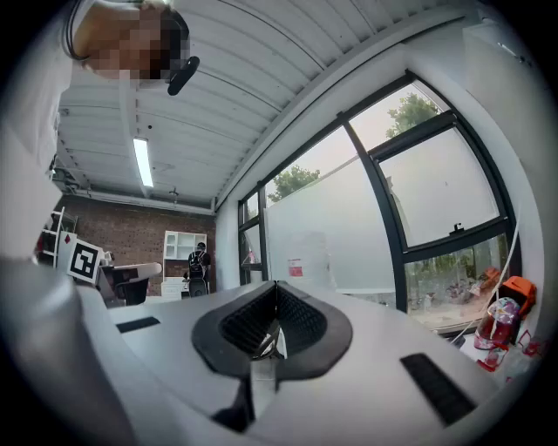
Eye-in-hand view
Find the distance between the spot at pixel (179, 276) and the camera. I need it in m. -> 2.571 metres
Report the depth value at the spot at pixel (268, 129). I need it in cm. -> 155.2 centimetres
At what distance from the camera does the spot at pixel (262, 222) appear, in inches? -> 83.9 inches
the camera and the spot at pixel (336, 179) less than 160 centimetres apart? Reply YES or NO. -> YES
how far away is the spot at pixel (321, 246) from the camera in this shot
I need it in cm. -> 69.9 centimetres
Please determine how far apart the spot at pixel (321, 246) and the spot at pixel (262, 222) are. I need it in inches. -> 59.8 inches
